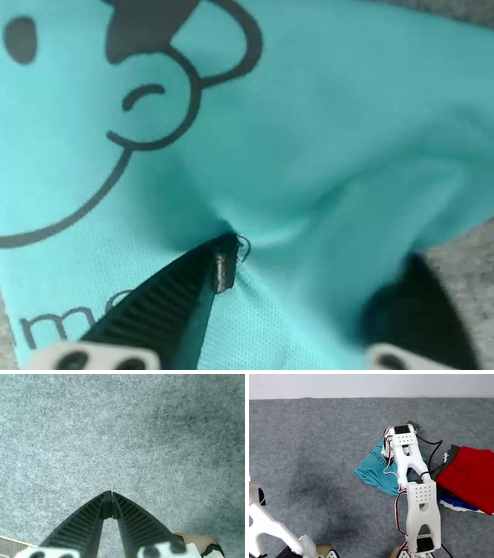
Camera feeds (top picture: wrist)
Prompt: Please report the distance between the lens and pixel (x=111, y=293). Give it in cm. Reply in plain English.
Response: Pixel (x=111, y=293) is at a depth of 12.5 cm.

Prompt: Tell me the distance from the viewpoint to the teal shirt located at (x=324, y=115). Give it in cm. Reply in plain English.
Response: The estimated depth of the teal shirt located at (x=324, y=115) from the camera is 10.6 cm.

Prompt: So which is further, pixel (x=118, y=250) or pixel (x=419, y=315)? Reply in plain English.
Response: Between pixel (x=118, y=250) and pixel (x=419, y=315), the more distant from the lens is pixel (x=118, y=250).

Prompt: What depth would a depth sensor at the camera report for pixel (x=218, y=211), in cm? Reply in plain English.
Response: Pixel (x=218, y=211) sits 12.0 cm from the camera.

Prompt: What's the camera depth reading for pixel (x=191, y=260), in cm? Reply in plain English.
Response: In this image, the depth of pixel (x=191, y=260) is roughly 11.0 cm.

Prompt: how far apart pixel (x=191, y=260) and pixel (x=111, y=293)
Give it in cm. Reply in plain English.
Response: distance from pixel (x=191, y=260) to pixel (x=111, y=293) is roughly 3.8 cm

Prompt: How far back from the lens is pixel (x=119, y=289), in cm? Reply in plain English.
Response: The estimated depth of pixel (x=119, y=289) from the camera is 12.5 cm.

